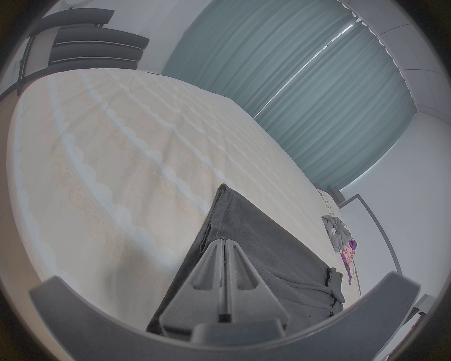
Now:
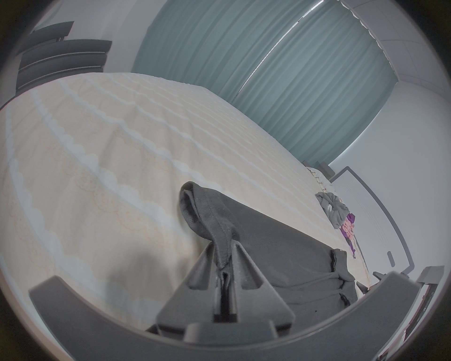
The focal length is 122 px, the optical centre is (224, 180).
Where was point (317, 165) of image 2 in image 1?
[329, 189]
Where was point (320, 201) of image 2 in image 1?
[326, 224]
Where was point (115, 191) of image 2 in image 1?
[174, 183]
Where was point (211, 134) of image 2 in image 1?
[239, 149]
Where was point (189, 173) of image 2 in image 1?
[224, 180]
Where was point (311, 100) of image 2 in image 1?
[330, 124]
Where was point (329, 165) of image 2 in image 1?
[340, 190]
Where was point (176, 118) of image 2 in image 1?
[212, 131]
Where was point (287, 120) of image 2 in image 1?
[305, 141]
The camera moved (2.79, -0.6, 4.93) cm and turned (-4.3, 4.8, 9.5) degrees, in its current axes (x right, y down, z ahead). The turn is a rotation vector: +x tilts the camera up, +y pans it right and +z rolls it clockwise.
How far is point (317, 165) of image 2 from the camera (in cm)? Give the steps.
Match in image 1: (329, 189)
Lens distortion: too large to triangulate
Depth ≈ 165.3 cm
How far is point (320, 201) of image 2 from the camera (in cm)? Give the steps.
Match in image 1: (326, 224)
Lens distortion: too large to triangulate
Depth ≈ 57.5 cm
